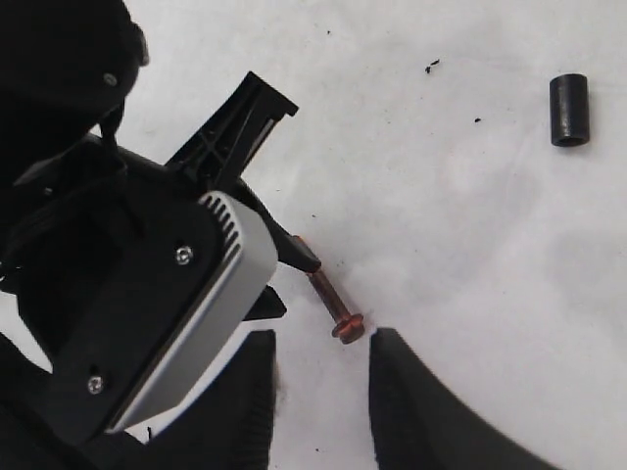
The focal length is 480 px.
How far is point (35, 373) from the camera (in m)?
0.360
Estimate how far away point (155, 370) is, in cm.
11.6
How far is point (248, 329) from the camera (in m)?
0.299
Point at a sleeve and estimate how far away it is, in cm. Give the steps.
Location: (568, 110)
Endpoints: (570, 73), (570, 146)
Span in the image = 146 - 73 = 73 px
Real span: about 3.5 cm
Distance = focal length * real span / span in the image = 480 * 3.5 / 73 = 23.0 cm
